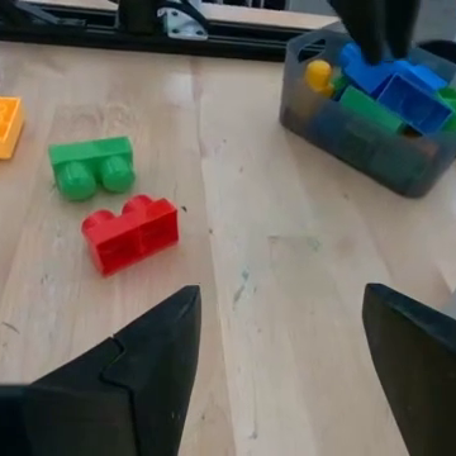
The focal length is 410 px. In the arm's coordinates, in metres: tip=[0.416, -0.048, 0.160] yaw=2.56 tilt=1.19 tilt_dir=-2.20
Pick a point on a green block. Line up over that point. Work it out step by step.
Green block: pixel (91, 164)
Spot straight below the gripper: below the image
Error right in the image: about -0.117 m
Error up in the image: about 0.205 m
Image right, in the arm's axes = (cos(yaw), sin(yaw)) = (cos(2.56), sin(2.56)) = (-0.836, 0.549)
Image up, in the arm's axes = (-sin(yaw), cos(yaw)) = (-0.549, -0.836)
Move = error right * image right + error up * image up = -0.117 * (-0.836, 0.549) + 0.205 * (-0.549, -0.836) = (-0.015, -0.236) m
Target = tip + move = (0.416, -0.048) + (-0.015, -0.236) = (0.401, -0.284) m
Distance to move = sqrt((-0.015)^2 + (-0.236)^2) = 0.236 m
Lined up before the move (within 0.02 m)? 0.236 >= 0.02, so no
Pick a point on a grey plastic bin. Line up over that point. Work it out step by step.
Grey plastic bin: pixel (407, 162)
Spot straight below the gripper: below the image
Error right in the image: about 0.155 m
Error up in the image: about 0.252 m
Image right, in the arm's axes = (cos(yaw), sin(yaw)) = (cos(2.56), sin(2.56)) = (-0.836, 0.549)
Image up, in the arm's axes = (-sin(yaw), cos(yaw)) = (-0.549, -0.836)
Move = error right * image right + error up * image up = 0.155 * (-0.836, 0.549) + 0.252 * (-0.549, -0.836) = (-0.268, -0.126) m
Target = tip + move = (0.416, -0.048) + (-0.268, -0.126) = (0.148, -0.174) m
Distance to move = sqrt((-0.268)^2 + (-0.126)^2) = 0.296 m
Lined up before the move (within 0.02 m)? 0.296 >= 0.02, so no
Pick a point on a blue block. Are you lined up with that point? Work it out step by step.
Blue block: pixel (423, 112)
Spot straight below the gripper: below the image
Error right in the image: about 0.167 m
Error up in the image: about 0.285 m
Image right, in the arm's axes = (cos(yaw), sin(yaw)) = (cos(2.56), sin(2.56)) = (-0.836, 0.549)
Image up, in the arm's axes = (-sin(yaw), cos(yaw)) = (-0.549, -0.836)
Move = error right * image right + error up * image up = 0.167 * (-0.836, 0.549) + 0.285 * (-0.549, -0.836) = (-0.296, -0.147) m
Target = tip + move = (0.416, -0.048) + (-0.296, -0.147) = (0.120, -0.195) m
Distance to move = sqrt((-0.296)^2 + (-0.147)^2) = 0.330 m
Lined up (within 0.02 m)? 0.330 >= 0.02, so no
